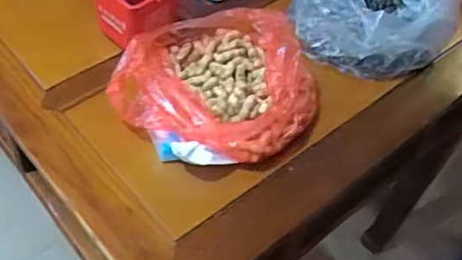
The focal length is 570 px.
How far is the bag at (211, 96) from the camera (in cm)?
74.6
